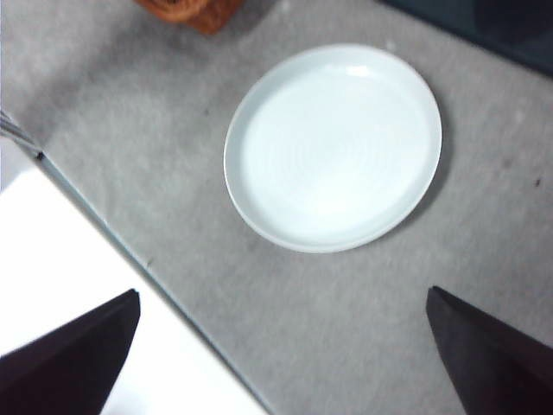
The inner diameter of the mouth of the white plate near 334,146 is 18 cm.
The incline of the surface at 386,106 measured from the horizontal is 4°.
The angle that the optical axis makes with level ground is 64°.
